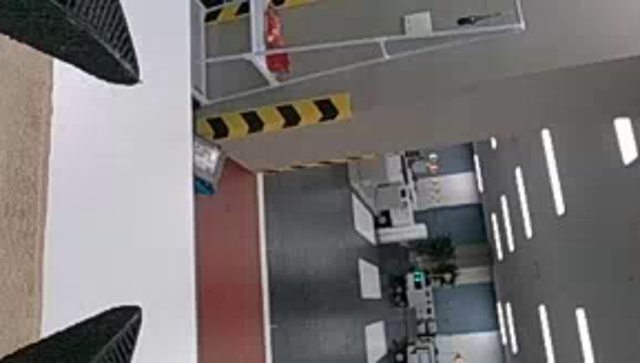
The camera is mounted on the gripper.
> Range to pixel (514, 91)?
2236 mm
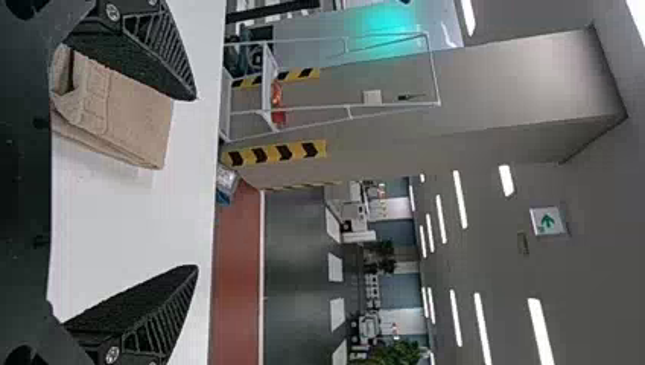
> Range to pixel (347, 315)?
8528 mm
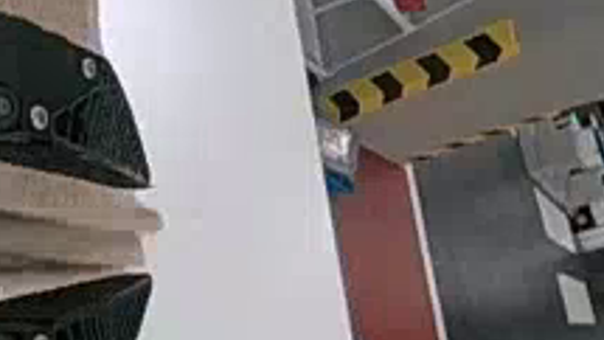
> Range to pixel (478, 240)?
4118 mm
